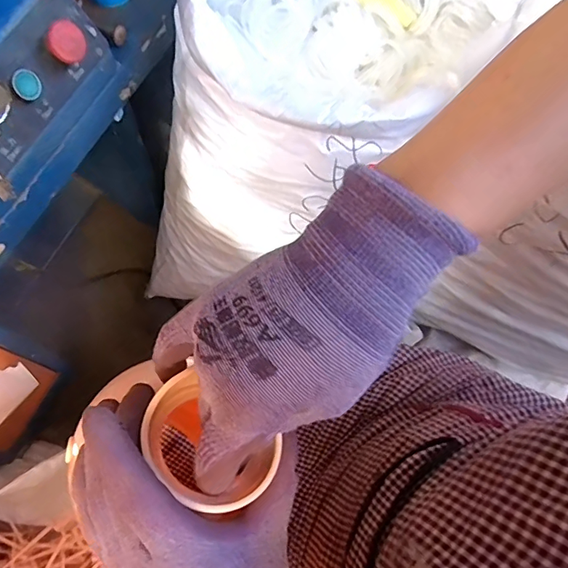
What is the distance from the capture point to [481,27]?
1.898 ft

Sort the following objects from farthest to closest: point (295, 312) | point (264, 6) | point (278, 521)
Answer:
point (264, 6) → point (278, 521) → point (295, 312)

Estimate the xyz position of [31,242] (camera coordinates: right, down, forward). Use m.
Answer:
(-0.490, -0.079, 0.868)

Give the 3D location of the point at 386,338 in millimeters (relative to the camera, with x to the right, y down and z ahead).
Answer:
(39, 22, 186)

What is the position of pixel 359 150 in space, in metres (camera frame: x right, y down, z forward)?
(0.079, -0.143, 0.541)

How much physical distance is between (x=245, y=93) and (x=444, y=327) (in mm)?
465

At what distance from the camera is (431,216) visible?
176 millimetres

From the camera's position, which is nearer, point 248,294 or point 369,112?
point 248,294

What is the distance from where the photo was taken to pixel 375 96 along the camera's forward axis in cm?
54.8

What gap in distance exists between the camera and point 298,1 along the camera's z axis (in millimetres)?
580

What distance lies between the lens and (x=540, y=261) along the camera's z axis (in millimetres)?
543

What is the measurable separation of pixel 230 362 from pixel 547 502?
0.560 ft

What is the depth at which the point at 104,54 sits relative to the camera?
20.51 inches

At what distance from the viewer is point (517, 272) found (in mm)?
575

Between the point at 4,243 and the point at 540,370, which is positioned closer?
the point at 4,243

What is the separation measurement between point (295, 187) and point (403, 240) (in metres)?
0.425

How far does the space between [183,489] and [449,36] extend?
1.909 ft

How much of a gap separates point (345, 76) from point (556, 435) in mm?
464

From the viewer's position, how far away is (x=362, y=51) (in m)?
0.593

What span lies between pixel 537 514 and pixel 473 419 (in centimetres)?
18.3

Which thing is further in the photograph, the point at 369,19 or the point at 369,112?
the point at 369,19

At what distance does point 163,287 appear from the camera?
0.867m

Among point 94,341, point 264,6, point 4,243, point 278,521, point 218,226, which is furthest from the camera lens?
point 94,341
